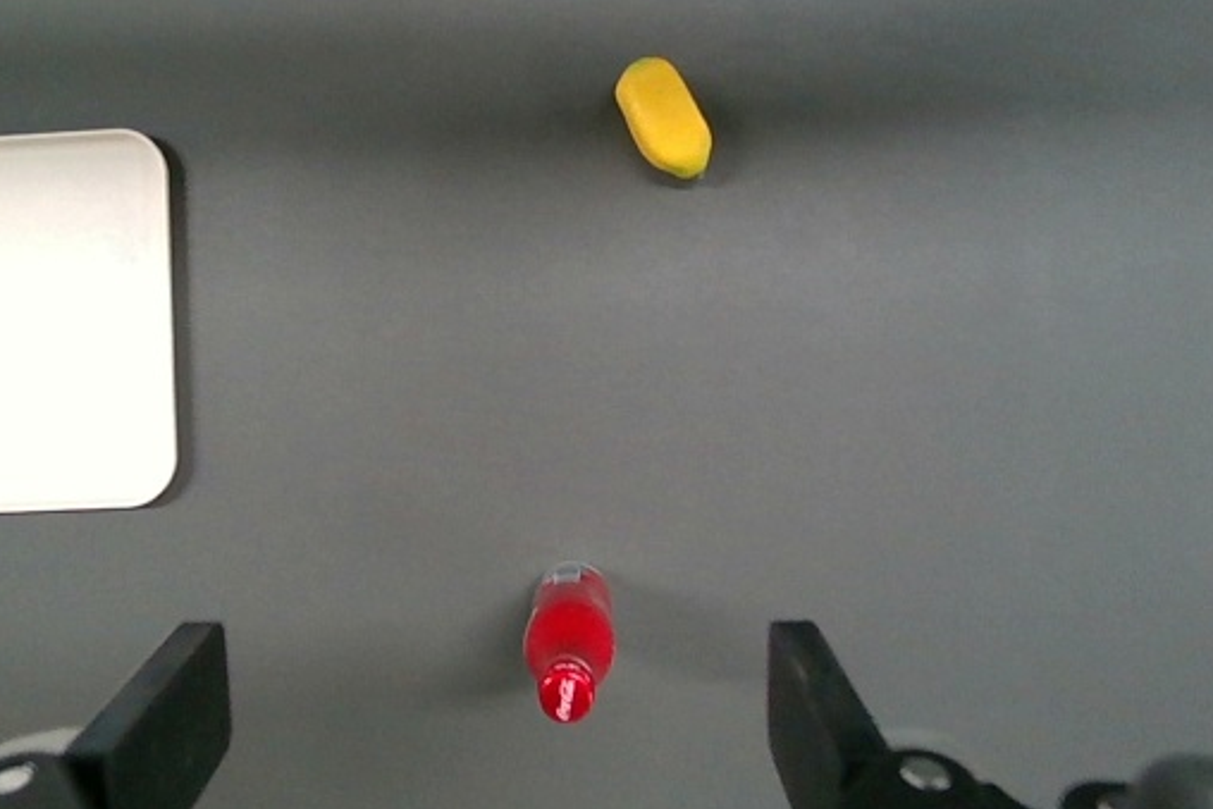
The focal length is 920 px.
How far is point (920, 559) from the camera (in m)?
0.632
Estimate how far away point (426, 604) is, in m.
0.637
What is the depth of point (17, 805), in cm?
9.2
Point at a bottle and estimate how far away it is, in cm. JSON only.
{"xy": [569, 638], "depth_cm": 51.2}
